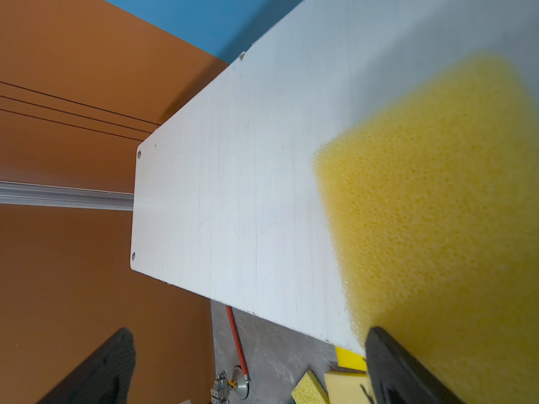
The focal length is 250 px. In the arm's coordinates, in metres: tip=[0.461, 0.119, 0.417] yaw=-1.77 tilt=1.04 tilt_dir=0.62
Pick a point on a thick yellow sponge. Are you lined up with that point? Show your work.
Thick yellow sponge: at (478, 264)
Going straight down, the gripper lands at: (341, 316)
Error right in the picture ≈ 0.059 m
Error up in the picture ≈ 0.027 m
Picture right, in the arm's axes = (cos(yaw), sin(yaw)) = (cos(-1.77), sin(-1.77)) = (-0.198, -0.980)
Picture up, in the arm's axes = (-sin(yaw), cos(yaw)) = (0.980, -0.198)
Move = error right × picture right + error up × picture up = 0.059 × (-0.198, -0.980) + 0.027 × (0.980, -0.198) = (0.015, -0.063) m
New position = tip + move = (0.461, 0.119) + (0.015, -0.063) = (0.476, 0.056) m
Length of the move = √(0.015² + (-0.063)²) = 0.065 m
Lined up (within 0.02 m)? 0.065 ≥ 0.02, so no
